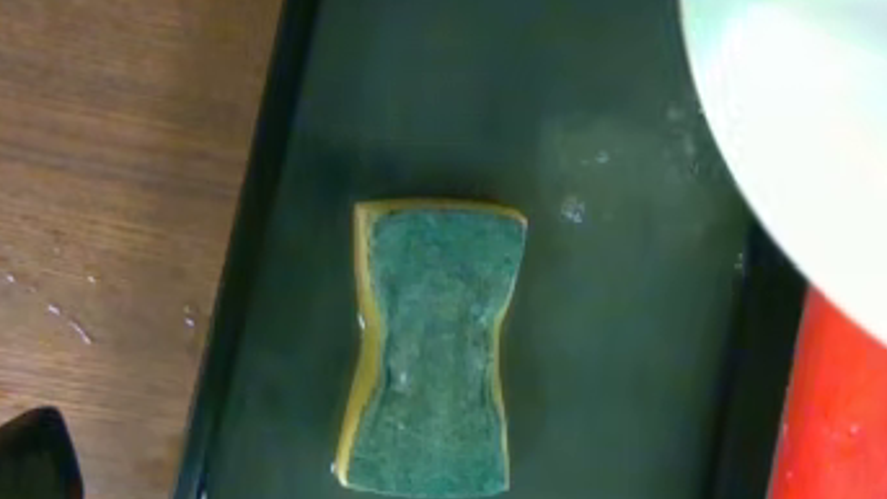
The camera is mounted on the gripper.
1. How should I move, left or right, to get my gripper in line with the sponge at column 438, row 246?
Left
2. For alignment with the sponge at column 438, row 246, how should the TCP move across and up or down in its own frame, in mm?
Left by 18 mm, down by 74 mm
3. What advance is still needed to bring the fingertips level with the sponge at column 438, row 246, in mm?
159 mm
